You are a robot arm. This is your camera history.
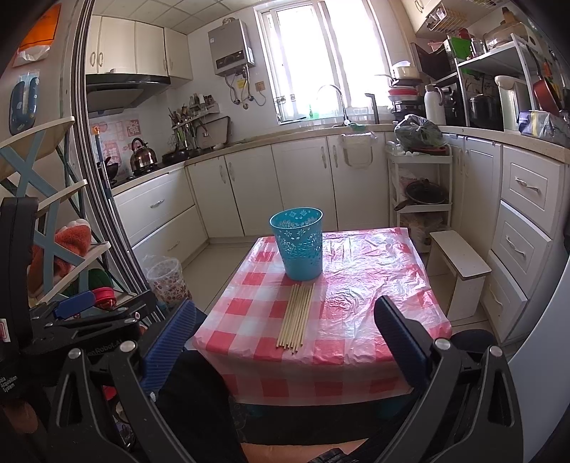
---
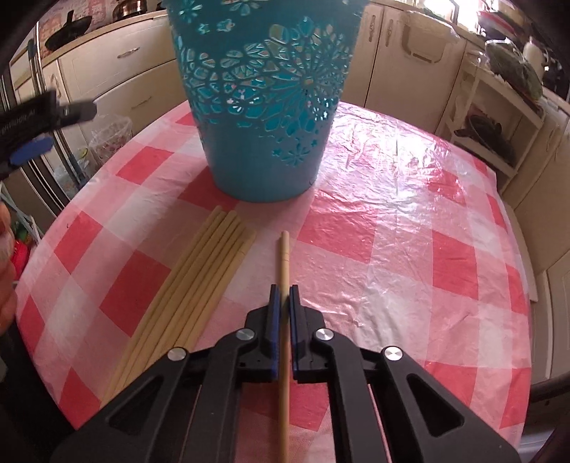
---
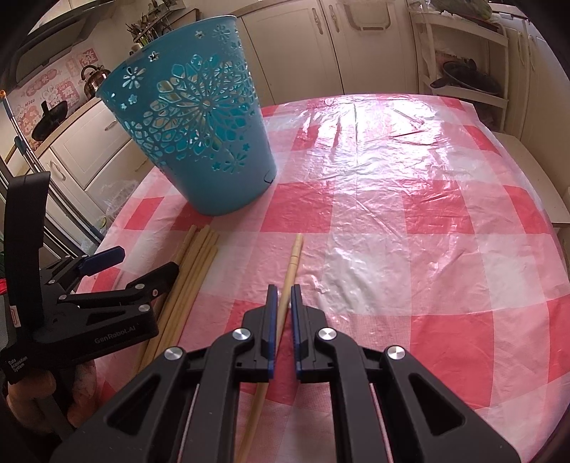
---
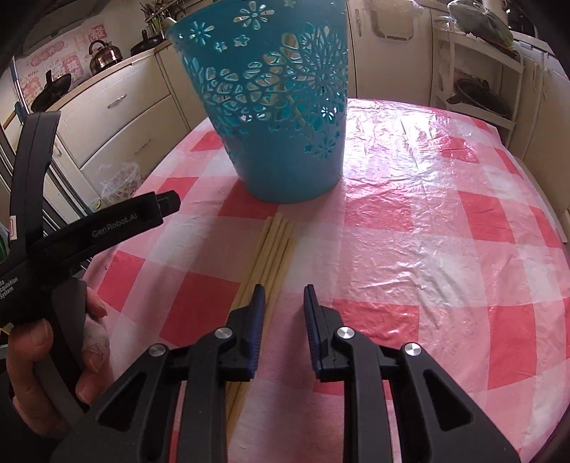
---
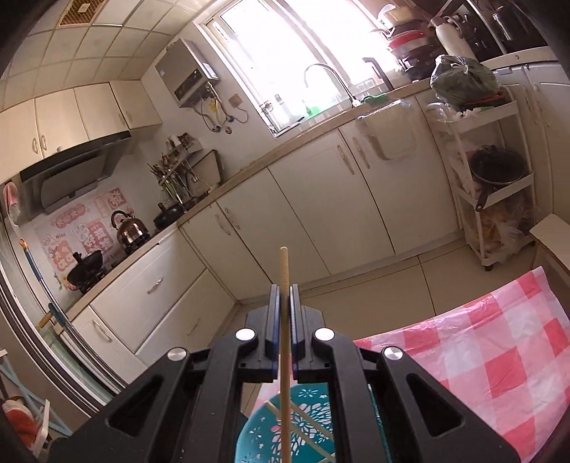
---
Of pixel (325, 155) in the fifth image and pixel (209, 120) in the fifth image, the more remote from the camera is pixel (209, 120) in the fifth image.
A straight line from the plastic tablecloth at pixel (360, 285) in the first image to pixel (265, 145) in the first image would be 1.20 m long.
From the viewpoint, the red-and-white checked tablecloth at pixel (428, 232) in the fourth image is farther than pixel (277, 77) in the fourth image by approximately 0.05 m.
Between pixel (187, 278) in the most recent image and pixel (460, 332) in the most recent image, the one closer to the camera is pixel (460, 332) in the most recent image.
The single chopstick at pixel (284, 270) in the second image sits 0.14 m from the camera.
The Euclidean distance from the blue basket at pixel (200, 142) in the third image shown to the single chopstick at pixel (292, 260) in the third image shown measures 0.11 m.
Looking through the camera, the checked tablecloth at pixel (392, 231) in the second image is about 0.16 m away.
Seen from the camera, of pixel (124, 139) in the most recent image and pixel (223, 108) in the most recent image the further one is pixel (223, 108) in the most recent image.
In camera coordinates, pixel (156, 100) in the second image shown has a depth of 0.96 m.
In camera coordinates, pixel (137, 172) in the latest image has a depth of 1.68 m.
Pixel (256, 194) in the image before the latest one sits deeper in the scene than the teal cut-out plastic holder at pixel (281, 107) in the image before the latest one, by 0.08 m.
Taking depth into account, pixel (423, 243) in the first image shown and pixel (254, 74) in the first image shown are 1.94 m apart.
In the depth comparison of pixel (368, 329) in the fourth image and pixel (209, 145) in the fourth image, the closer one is pixel (368, 329) in the fourth image.
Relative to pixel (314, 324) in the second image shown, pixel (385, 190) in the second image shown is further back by 0.10 m.
